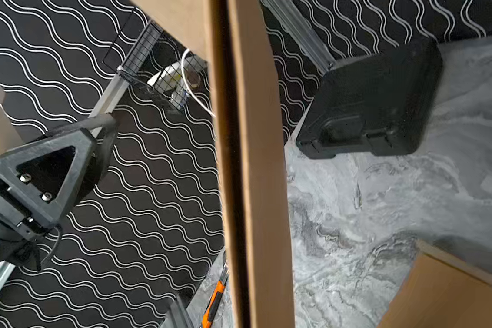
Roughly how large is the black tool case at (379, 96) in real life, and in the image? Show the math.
Real span ~ 22.9 cm
Opposite edges: (313, 100), (434, 94)
Span in the image = sqrt((434 - 313)**2 + (100 - 94)**2) = 121 px
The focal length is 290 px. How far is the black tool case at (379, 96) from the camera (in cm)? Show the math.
Depth = focal length * real span / span in the image = 290 * 22.9 / 121 = 54.9 cm
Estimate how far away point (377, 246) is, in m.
0.445
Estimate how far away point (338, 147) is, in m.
0.555
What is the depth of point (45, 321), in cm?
65.3
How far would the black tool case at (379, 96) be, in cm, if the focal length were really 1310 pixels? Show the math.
Depth = focal length * real span / span in the image = 1310 * 22.9 / 121 = 247.9 cm
